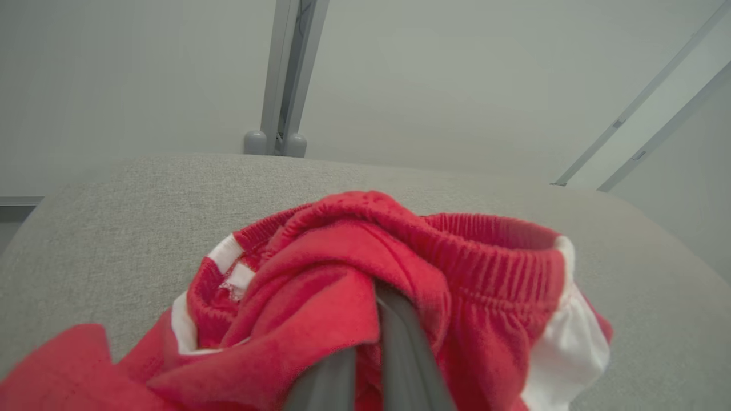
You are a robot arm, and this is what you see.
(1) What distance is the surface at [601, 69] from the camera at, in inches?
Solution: 25.0 in
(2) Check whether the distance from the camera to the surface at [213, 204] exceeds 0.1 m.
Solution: Yes
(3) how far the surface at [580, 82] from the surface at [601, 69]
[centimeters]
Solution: 5.4 cm
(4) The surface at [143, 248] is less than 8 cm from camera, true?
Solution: No
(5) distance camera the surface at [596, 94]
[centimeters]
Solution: 69.2 cm
